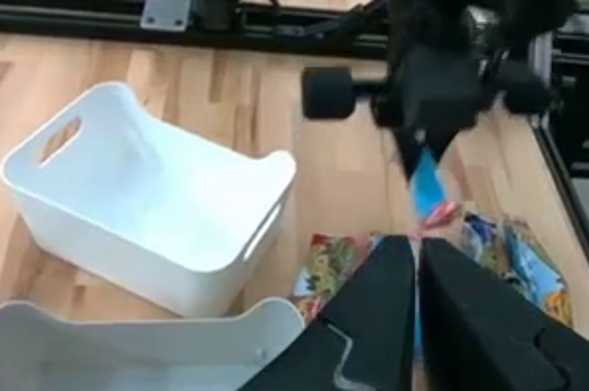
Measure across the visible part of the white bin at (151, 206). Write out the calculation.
True size ≈ 13.1 cm
Opposite edges: (104, 278), (169, 125)
Size in pixels = √((169 - 104)² + (278 - 125)²) = 166 px
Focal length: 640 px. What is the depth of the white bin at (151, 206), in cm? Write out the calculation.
Depth = focal length · true size / size in pixels = 640 · 13.1 / 166 = 50.5 cm
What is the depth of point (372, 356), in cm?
6.5
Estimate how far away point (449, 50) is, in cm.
44.4
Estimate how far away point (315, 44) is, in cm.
74.7
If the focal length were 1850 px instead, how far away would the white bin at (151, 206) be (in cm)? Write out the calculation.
Depth = focal length · true size / size in pixels = 1850 · 13.1 / 166 = 146.0 cm
